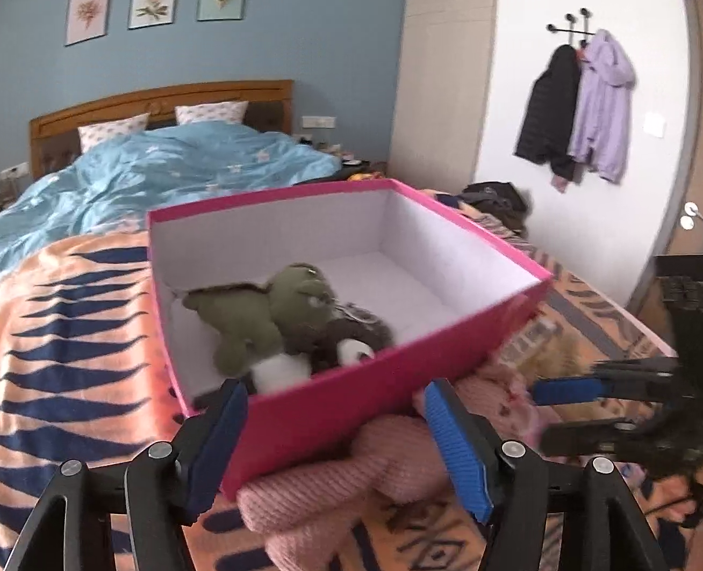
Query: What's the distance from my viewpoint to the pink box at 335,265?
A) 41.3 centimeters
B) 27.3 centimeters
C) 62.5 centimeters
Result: A
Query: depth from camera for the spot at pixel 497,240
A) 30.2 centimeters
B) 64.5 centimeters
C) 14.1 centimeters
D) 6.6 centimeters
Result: A
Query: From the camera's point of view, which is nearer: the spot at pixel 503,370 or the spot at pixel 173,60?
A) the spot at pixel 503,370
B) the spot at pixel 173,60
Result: A
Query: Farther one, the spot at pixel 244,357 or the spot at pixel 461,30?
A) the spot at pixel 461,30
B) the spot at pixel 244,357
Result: A
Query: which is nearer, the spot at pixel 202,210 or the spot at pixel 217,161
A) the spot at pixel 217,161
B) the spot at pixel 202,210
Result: B
